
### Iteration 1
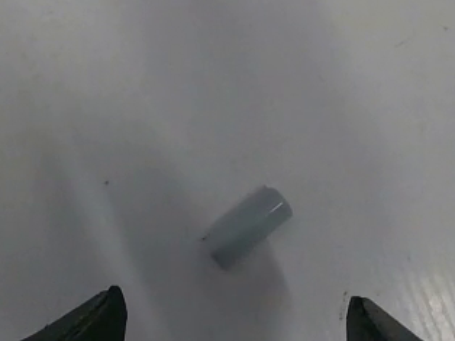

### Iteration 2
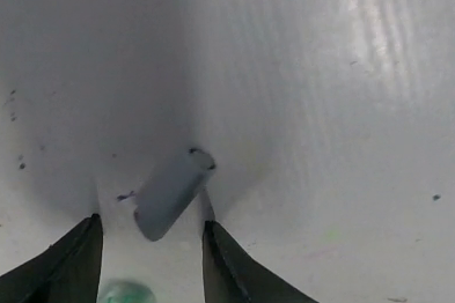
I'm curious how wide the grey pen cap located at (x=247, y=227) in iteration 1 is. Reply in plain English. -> About 1.5cm across.
